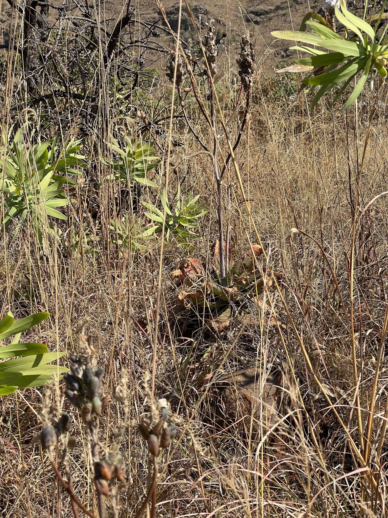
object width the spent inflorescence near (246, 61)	5 cm
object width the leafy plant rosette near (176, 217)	18 cm
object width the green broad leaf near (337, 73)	2 cm
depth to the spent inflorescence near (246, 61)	180 cm
